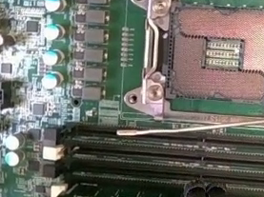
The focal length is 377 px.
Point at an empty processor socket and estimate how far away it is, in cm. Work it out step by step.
Pixel: (221, 52)
Endpoints: (221, 98), (225, 8)
Size in the image = sqrt((225 - 221)**2 + (98 - 8)**2) = 90 px
Physical size ~ 4.8 cm
Distance = focal length * physical size / size in the image = 377 * 4.8 / 90 = 20.1 cm
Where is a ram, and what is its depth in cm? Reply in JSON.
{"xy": [143, 195], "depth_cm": 19.8}
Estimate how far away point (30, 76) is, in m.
0.211
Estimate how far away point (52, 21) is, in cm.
20.7
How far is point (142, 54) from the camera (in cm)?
20.6
